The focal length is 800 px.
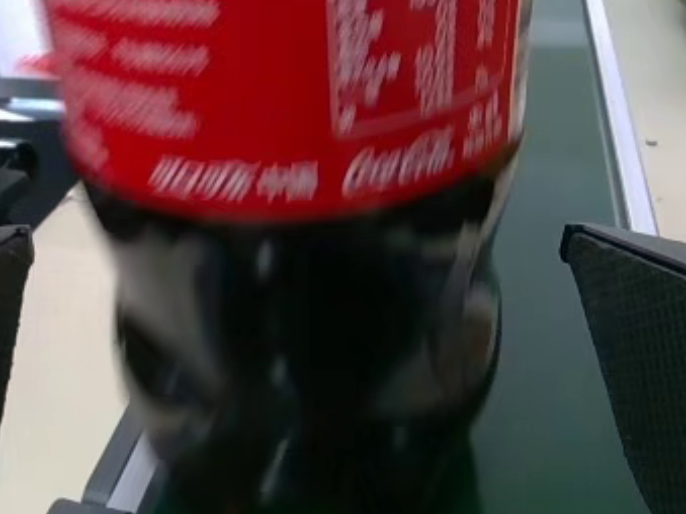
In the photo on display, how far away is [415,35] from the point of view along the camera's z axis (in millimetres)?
81

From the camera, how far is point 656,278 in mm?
88

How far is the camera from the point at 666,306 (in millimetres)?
86

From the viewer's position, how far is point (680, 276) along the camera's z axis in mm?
84

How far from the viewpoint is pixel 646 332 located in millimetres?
90

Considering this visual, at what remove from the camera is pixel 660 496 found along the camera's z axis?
0.09 m

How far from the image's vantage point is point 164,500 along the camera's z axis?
0.431ft

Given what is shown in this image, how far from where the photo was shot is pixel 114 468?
140 millimetres

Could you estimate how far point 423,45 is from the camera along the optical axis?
8.2 cm
